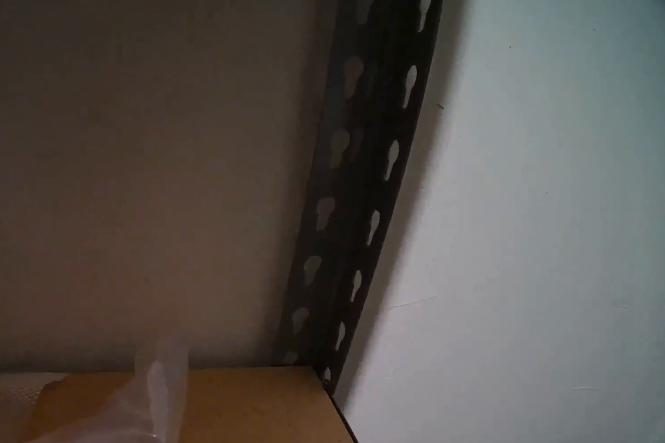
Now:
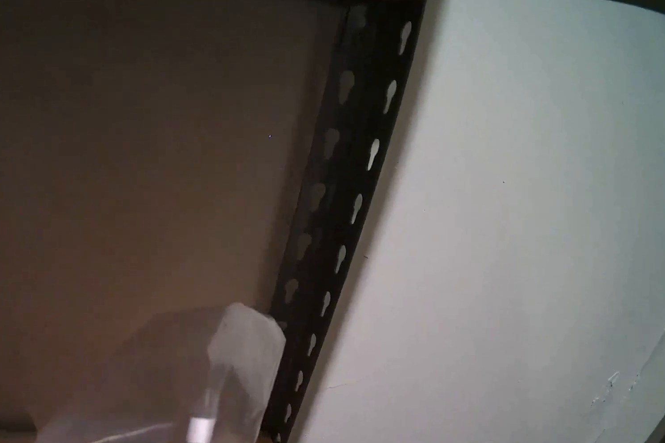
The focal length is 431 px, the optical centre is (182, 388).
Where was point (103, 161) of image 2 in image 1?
out of view
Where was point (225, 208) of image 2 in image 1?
[235, 22]
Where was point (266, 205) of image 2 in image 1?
[295, 18]
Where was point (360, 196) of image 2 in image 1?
out of view
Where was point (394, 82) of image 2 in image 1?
out of view
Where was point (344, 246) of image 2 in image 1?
[414, 66]
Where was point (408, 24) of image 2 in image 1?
out of view
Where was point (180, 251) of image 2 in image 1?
[174, 90]
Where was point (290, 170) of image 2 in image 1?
out of view
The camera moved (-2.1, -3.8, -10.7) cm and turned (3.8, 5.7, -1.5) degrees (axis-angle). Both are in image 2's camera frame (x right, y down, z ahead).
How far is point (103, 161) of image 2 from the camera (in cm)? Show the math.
Same point in image 1: out of view, so can't triangulate
Estimated depth: about 28.2 cm
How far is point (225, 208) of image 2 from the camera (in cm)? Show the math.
Same point in image 1: (235, 22)
Lens distortion: too large to triangulate
Estimated depth: about 31.7 cm
